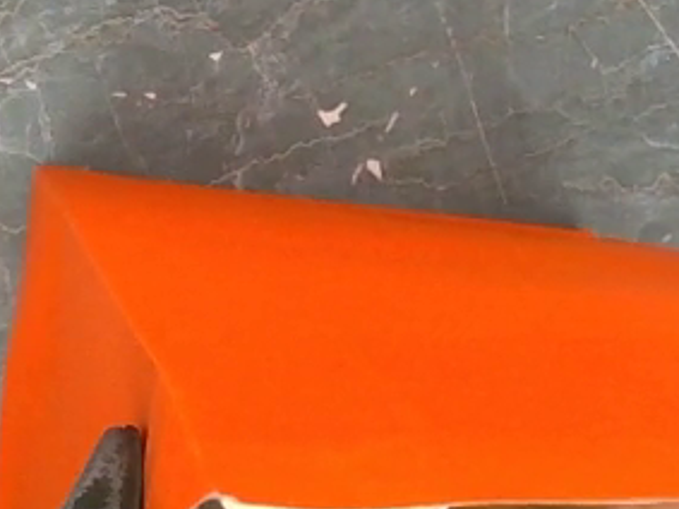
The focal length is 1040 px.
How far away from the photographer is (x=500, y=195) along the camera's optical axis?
402 millimetres

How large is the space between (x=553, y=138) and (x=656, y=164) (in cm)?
4.5

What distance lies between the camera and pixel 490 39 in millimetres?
394

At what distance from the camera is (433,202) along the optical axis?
39.4cm

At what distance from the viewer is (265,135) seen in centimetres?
37.0

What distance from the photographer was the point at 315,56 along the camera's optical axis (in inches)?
14.68

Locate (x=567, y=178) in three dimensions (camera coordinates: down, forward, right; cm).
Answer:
(-2.7, 41.1, 8.3)

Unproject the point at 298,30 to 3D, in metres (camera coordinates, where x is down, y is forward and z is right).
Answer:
(-0.078, 0.370, -0.016)

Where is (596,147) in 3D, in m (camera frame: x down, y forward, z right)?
(-0.039, 0.413, 0.093)

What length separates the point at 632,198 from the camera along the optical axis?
0.421m

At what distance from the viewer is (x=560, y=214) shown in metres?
0.412

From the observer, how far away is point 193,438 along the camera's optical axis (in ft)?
0.380

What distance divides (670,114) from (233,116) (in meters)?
0.170

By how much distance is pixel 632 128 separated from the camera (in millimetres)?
418
